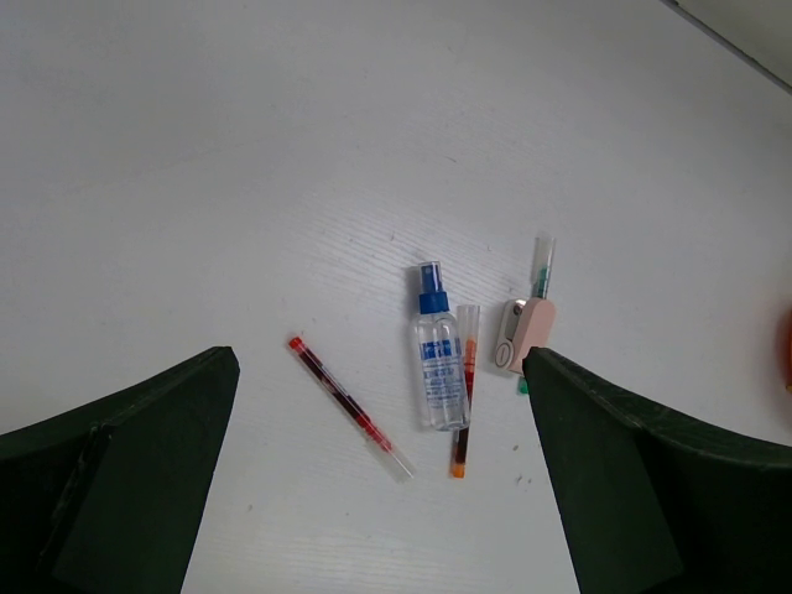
### Where should a robot be, left or right of the pink eraser, to push it away from the side edge of the picture it's nearest? Format: JSON
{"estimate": "right"}

### Which of the image's two halves, right or left, should you print if you want the pink eraser in the print? Format: JSON
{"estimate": "right"}

